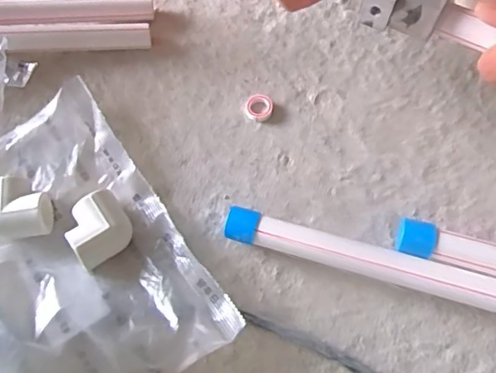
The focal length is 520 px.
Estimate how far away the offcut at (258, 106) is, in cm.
40.5
